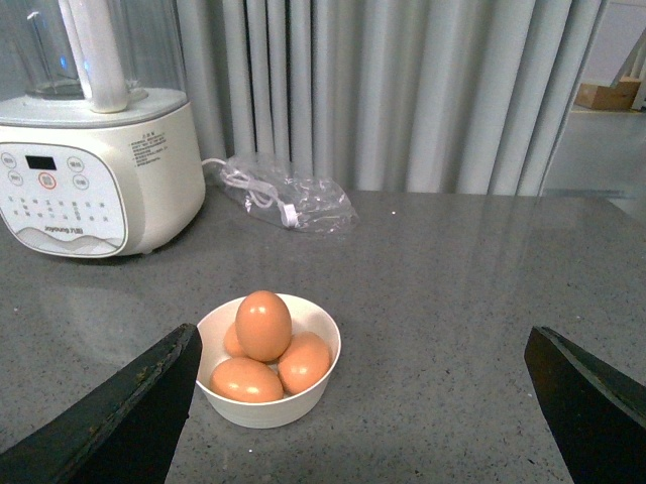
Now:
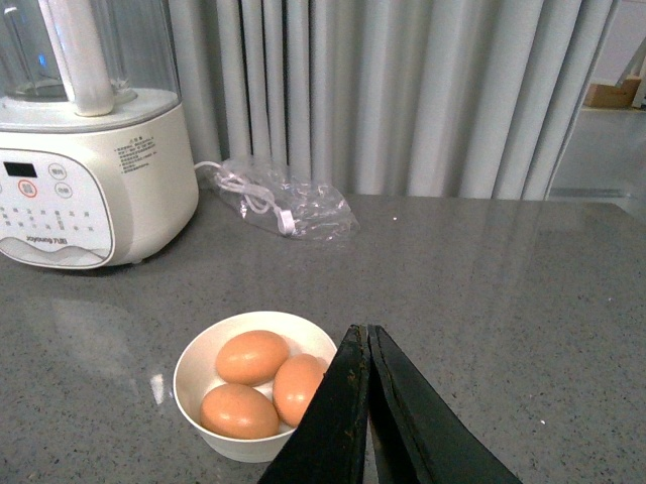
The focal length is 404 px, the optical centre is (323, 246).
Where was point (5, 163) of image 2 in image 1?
[27, 157]
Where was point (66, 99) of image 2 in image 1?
[82, 97]
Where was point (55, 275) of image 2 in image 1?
[70, 264]
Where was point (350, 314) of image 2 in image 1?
[350, 299]
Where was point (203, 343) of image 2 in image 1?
[212, 322]
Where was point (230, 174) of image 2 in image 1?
[235, 171]
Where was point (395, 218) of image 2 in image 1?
[393, 212]
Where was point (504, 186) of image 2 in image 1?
[499, 182]
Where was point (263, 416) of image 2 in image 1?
[269, 386]
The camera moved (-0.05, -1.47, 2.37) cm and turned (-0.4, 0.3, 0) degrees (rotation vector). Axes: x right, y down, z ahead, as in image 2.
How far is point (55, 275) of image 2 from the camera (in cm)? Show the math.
Match in image 1: (70, 264)
Lens distortion: small
With the camera's turn undone = (70, 264) rotated by (0.4, -0.3, 0) degrees = (67, 261)
Disparity in y = 261 - 275 = -14 px
Pixels from centre = 261 - 246 = 15 px
Depth = (focal length × move down - pixels from centre × move ahead) / disparity = (404 × (-1.47) - 15 × 2.37) / (-14) = (-593.88 - 35.55) / (-14) = -629.43 / (-14) = 45.0 cm
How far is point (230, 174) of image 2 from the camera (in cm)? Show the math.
Match in image 1: (235, 171)
Lens distortion: small
With the camera's turn undone = (235, 171) rotated by (0.4, -0.3, 0) degrees = (233, 168)
Disparity in y = 168 - 174 = -6 px, too small to triangulate
Depth by eye ≈ 64.1 cm
